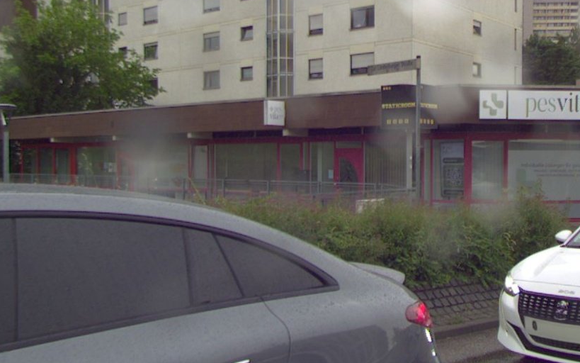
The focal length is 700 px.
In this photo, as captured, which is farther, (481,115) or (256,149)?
(256,149)

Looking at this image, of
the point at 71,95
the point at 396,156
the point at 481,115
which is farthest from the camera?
the point at 71,95

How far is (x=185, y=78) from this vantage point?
53484 mm

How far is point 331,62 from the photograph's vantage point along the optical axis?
144 ft

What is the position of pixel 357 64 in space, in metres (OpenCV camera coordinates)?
(4.12, -6.85, 42.78)

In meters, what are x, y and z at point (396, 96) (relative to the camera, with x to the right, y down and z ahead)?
(2.56, -1.95, 16.62)

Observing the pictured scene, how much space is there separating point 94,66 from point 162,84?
9.83 metres

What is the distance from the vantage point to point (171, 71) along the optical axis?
54.5m

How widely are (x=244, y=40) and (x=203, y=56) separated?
4.30 m

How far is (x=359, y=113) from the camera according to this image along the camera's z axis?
22.5m

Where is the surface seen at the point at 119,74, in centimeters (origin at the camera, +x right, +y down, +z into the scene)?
(-1011, -613, 4245)

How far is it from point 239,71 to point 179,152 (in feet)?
66.5

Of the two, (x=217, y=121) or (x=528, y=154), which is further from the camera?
(x=217, y=121)

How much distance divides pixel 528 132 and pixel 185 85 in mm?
35970

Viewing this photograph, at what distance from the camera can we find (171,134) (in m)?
30.6

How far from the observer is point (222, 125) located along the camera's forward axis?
2671cm

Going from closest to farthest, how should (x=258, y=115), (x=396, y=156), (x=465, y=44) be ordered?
(x=396, y=156) < (x=258, y=115) < (x=465, y=44)

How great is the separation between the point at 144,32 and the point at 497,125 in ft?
134

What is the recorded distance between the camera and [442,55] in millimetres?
42626

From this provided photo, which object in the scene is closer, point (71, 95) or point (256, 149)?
point (256, 149)

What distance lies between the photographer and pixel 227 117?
1044 inches

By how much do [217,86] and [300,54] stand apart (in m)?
8.12

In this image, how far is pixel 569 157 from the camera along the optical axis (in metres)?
21.4
